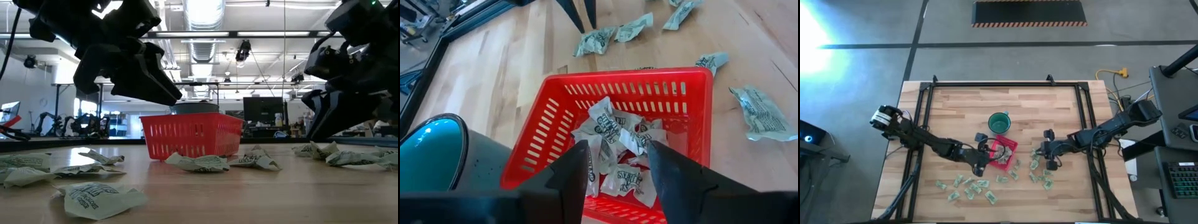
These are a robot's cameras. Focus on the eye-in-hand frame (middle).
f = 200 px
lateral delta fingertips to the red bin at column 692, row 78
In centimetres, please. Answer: right: 5.7 centimetres
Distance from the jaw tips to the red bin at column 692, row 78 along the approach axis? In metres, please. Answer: 0.050 metres
